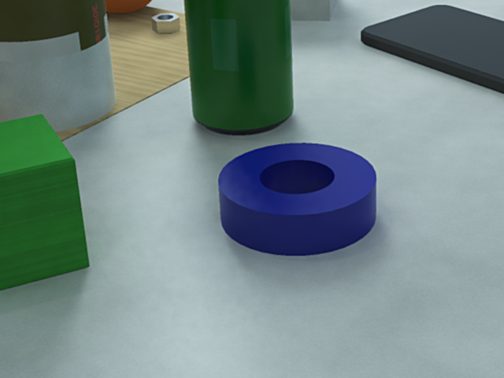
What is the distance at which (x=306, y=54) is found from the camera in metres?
0.622

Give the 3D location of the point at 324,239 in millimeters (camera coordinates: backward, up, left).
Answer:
(-416, -20, -29)

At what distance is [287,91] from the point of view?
523 mm

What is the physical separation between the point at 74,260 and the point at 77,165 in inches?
3.87

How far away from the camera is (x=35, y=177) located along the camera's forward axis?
39.0 centimetres

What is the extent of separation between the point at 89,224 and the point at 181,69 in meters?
0.183

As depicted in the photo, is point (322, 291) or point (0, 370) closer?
point (0, 370)

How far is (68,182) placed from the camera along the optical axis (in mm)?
397

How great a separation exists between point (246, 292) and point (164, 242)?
0.053m

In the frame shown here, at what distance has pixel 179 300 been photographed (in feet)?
1.289

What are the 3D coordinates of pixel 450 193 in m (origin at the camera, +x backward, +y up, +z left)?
(-0.459, -0.002, -0.088)

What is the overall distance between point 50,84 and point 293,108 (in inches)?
4.93

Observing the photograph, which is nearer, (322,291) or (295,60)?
(322,291)

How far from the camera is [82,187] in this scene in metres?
0.480

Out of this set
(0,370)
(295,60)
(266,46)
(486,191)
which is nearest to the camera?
(0,370)

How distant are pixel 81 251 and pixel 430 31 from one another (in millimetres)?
300

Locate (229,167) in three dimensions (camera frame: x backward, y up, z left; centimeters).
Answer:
(-44.9, 0.9, 1.0)

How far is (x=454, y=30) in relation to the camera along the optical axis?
624mm

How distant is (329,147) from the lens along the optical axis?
46.2cm

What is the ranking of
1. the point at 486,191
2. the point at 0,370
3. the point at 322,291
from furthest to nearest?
the point at 486,191
the point at 322,291
the point at 0,370

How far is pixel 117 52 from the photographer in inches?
25.12

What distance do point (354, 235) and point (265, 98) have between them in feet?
0.380
